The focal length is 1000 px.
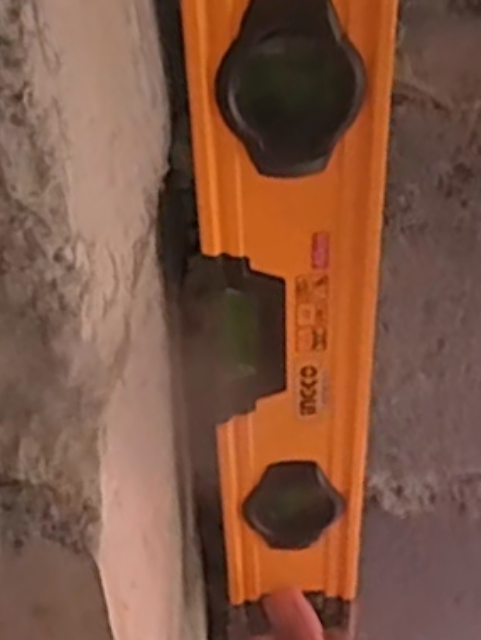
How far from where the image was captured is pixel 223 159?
315 millimetres

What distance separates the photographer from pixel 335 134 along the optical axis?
310mm

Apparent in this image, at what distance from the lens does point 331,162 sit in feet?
1.043

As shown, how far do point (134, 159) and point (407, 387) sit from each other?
0.206m

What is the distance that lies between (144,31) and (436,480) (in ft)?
0.913

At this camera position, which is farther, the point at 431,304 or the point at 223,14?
the point at 431,304

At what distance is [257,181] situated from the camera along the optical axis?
1.056ft

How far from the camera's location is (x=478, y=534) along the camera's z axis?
1.597 feet

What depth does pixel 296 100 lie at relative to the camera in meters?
0.311

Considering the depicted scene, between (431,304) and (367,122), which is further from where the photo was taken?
(431,304)

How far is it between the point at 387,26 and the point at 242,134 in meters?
0.053

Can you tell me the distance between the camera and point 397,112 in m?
0.334

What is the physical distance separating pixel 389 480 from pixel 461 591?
9.6 centimetres

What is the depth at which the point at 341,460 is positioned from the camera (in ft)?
1.347

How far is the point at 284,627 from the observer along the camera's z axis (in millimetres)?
449

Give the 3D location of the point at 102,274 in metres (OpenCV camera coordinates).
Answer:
(-0.030, -0.010, 0.219)

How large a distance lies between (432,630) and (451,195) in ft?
0.929

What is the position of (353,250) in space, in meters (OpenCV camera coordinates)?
(0.038, -0.023, 0.341)

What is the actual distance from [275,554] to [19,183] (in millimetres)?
312

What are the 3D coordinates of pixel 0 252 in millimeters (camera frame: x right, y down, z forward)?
(-45, -12, 190)
